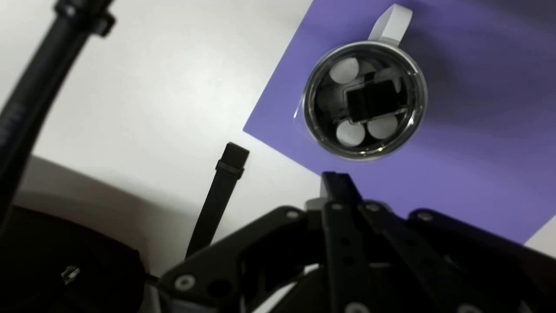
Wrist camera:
Query: Is pixel <481, 239> less than 20 cm from the camera?
Options: No | Yes
Result: Yes
Query: What is the true 3D distance from pixel <113, 122> to pixel <541, 255>?
Options: 38.4 cm | 78.2 cm | 26.9 cm | 54.8 cm
Result: 38.4 cm
Query: Kindly provide the distance between pixel <191, 77> and pixel <448, 179>.
Options: 55.1 cm | 29.3 cm
Result: 29.3 cm
Query: How far off is pixel <322, 106> from pixel <481, 239>?
Options: 11.7 cm | 16.7 cm | 23.9 cm
Result: 16.7 cm
Query: Tell me how far into the scene pixel <191, 77> sits, measured from the camera.
Options: 16.0 cm | 23.1 cm | 33.5 cm
Result: 33.5 cm
Query: Could you check if pixel <322, 106> is closer to the camera than 10 cm?
Options: Yes | No
Result: No
